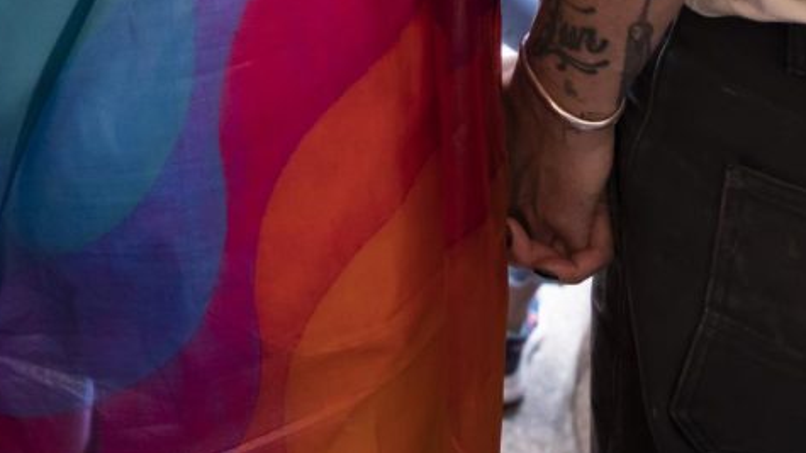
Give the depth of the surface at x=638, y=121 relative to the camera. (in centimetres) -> 114.5
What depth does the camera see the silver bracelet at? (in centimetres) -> 113.5
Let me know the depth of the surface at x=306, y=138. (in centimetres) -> 106.4
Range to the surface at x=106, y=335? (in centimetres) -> 106.7
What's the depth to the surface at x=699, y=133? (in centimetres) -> 110.9
